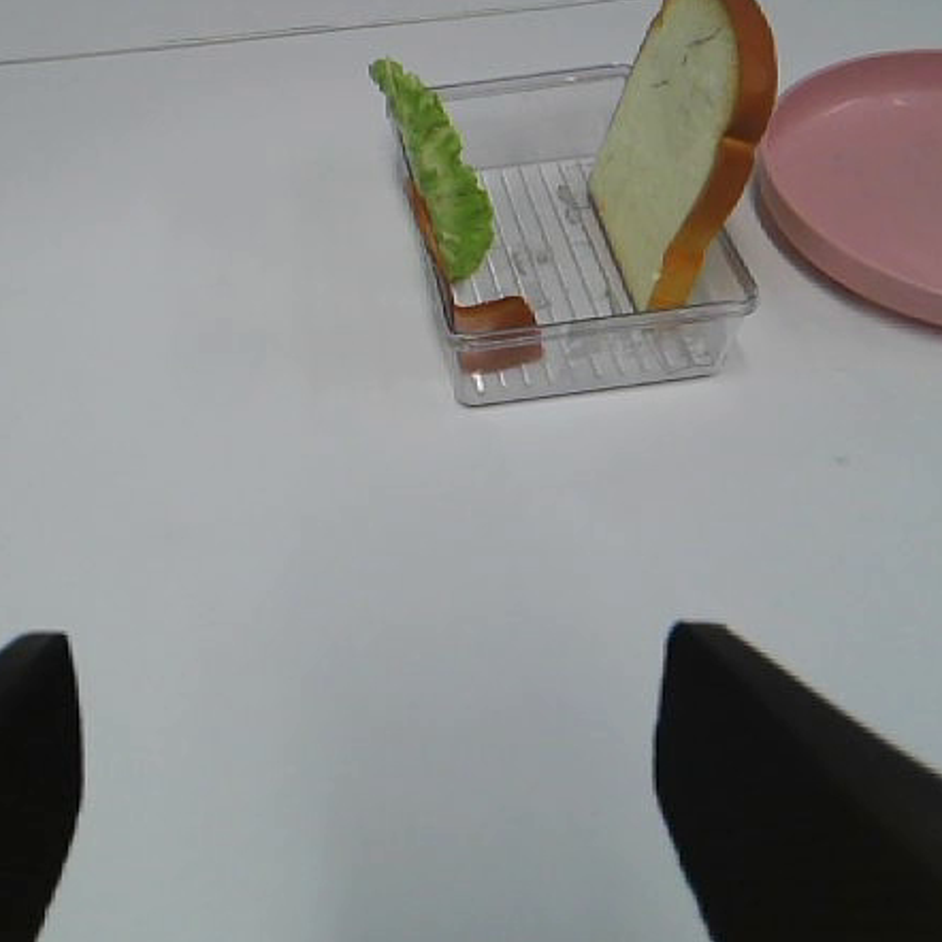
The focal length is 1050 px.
Query: Lateral offset, tool tip to the lettuce? Round it.
Result: Laterally, the lettuce lies away from the gripper tips by 0.04 m right.
Query: How far vertically does the lettuce sit from the gripper's forward line, in the gripper's own frame? Round it.
Result: To bring the jaws onto the lettuce vertically in the wrist view, the gripper should travel 0.01 m up.
Query: Along the tool's pointing axis, how far past the tip is the lettuce? Round it.
Result: Along the gripper's pointing direction, the lettuce lies ahead of the fingertips by 0.41 m.
